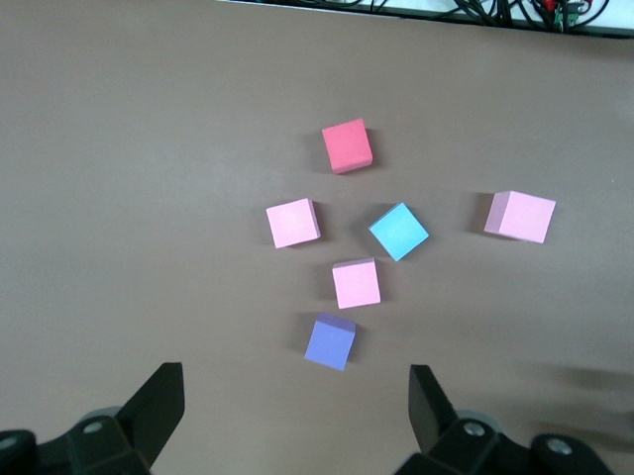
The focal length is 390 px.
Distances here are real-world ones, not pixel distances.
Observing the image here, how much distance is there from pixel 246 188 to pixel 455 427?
558 millimetres

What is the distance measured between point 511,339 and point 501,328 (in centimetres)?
2.4

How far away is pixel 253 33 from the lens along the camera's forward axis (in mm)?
607

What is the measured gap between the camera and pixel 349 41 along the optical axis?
59.4cm

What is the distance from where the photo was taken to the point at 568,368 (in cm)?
59.4

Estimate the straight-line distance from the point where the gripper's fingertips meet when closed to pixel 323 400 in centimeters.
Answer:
51.3

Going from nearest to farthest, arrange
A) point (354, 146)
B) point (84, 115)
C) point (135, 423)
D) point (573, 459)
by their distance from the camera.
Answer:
point (573, 459)
point (135, 423)
point (354, 146)
point (84, 115)

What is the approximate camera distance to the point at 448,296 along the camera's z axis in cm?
60.4

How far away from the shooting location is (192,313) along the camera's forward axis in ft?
2.12

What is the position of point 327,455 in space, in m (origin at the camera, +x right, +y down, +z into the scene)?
(0.012, 0.360, 0.641)

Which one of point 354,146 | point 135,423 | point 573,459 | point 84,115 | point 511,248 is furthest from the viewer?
point 84,115

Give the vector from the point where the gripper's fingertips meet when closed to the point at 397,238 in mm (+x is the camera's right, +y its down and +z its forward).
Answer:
(121, -66, 383)

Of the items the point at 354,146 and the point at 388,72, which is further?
the point at 388,72

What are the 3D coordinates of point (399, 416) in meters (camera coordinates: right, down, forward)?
(0.130, 0.285, 0.625)

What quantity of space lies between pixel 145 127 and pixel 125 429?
0.62 meters

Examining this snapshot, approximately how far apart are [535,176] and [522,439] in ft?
1.37

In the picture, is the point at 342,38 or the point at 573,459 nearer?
the point at 573,459

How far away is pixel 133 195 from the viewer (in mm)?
643

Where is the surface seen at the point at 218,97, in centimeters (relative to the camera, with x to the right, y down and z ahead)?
(-16.5, -23.4, 61.9)

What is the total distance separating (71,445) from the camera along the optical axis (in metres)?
0.10

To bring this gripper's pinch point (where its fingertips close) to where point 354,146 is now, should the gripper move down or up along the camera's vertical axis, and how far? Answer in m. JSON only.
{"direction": "up", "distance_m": 0.197}

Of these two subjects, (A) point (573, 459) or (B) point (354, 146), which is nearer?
(A) point (573, 459)

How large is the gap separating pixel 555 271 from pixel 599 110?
0.25 meters

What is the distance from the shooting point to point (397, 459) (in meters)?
0.63

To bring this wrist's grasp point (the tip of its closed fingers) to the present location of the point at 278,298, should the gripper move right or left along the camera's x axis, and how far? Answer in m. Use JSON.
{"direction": "left", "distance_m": 0.057}

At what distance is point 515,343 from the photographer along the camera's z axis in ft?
1.97

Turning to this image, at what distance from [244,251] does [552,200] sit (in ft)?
1.60
